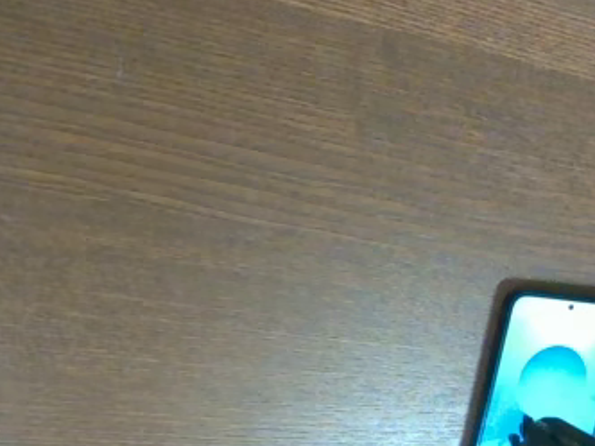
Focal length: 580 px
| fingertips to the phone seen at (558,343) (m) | 0.283 |
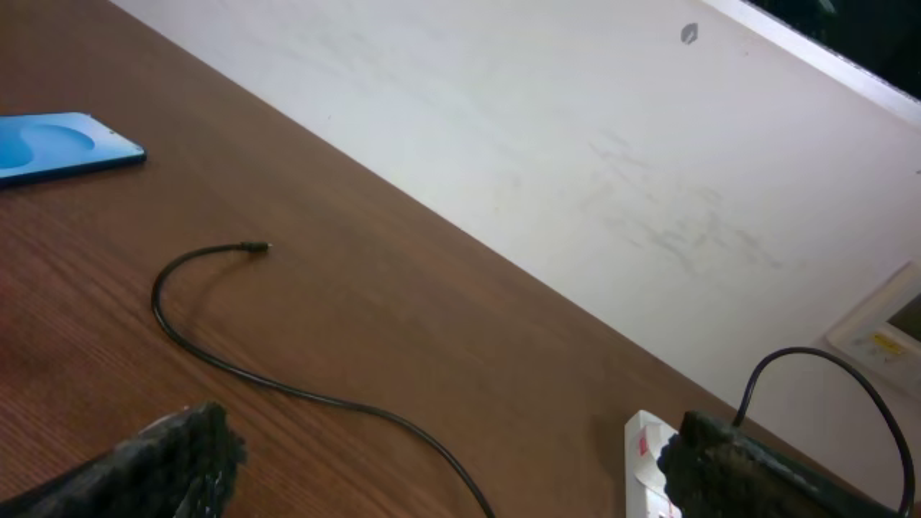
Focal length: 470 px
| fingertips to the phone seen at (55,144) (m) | 0.427 |
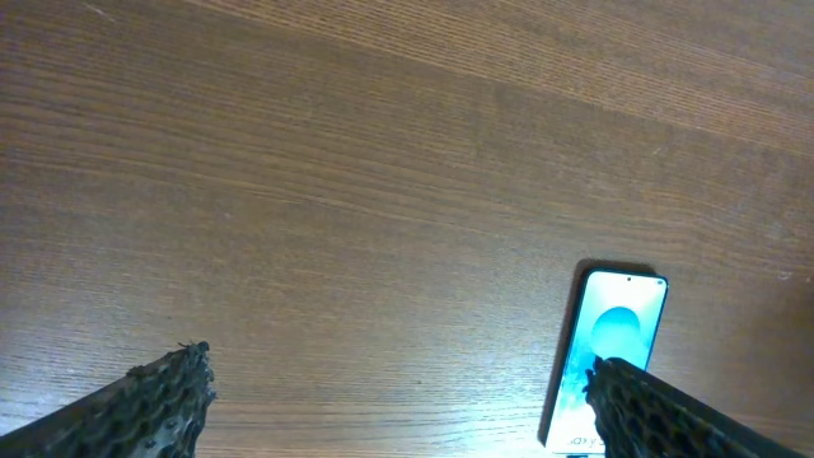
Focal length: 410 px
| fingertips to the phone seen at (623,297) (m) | 0.283 |
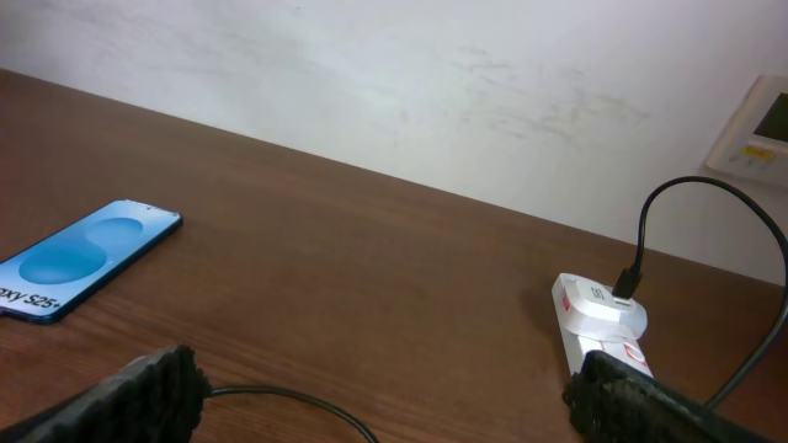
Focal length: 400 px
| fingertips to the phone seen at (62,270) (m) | 0.334 |
